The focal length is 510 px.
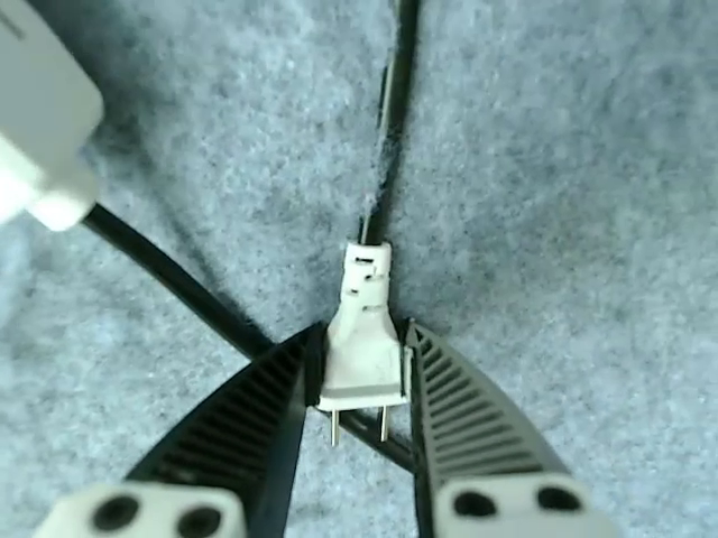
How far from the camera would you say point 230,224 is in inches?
4.16

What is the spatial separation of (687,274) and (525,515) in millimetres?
92

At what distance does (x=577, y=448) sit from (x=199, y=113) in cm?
14.1

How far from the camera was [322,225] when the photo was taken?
0.362 feet

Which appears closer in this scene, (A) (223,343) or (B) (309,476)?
(A) (223,343)

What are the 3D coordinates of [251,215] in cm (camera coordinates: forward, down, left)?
(10.6, -1.1, 2.3)

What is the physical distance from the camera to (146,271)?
0.10 meters

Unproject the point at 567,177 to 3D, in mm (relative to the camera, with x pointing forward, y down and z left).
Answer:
(116, -21, -47)

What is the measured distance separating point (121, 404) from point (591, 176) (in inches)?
4.78

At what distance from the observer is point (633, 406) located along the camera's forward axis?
0.15 meters

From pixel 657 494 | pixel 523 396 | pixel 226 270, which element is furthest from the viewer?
pixel 657 494

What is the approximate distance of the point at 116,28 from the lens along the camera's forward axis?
0.285ft

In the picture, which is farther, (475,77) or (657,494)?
(657,494)

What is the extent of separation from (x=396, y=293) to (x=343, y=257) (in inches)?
0.64

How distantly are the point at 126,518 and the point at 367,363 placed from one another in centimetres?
6.1

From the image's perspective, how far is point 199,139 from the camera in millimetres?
98

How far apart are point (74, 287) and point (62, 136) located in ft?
0.10

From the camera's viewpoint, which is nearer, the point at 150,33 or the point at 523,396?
the point at 150,33

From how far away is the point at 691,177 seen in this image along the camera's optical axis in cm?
12.1

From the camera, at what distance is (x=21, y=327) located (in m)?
0.10

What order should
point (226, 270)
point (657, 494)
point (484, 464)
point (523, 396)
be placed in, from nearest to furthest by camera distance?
point (484, 464) → point (226, 270) → point (523, 396) → point (657, 494)

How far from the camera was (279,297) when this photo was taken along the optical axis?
11.5cm

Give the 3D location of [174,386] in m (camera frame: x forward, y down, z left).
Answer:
(0.119, 0.028, 0.044)
